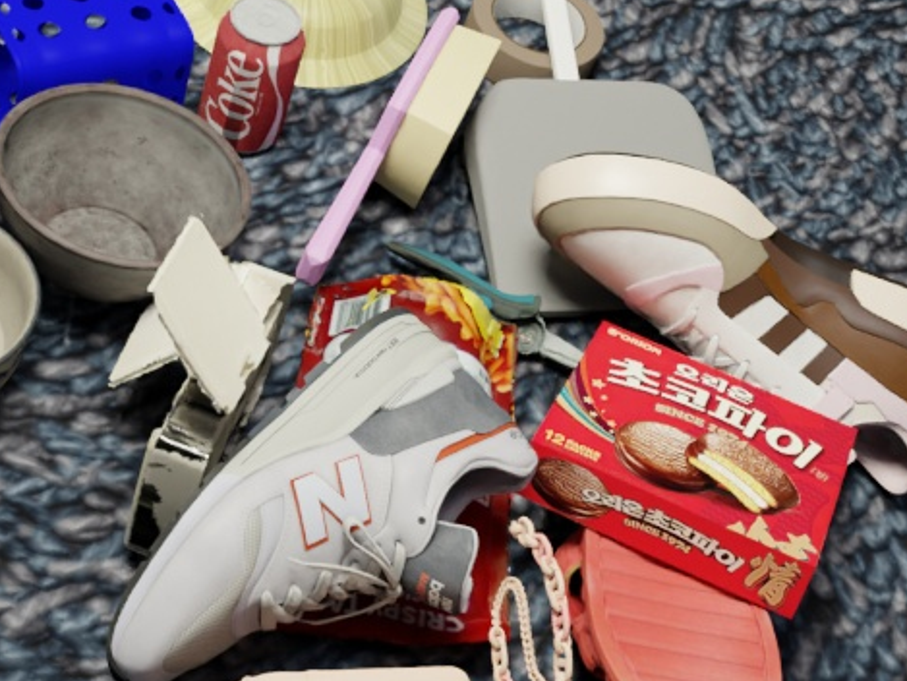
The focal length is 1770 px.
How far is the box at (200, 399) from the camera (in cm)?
88.6
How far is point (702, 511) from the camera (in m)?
0.933
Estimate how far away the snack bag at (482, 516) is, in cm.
94.5
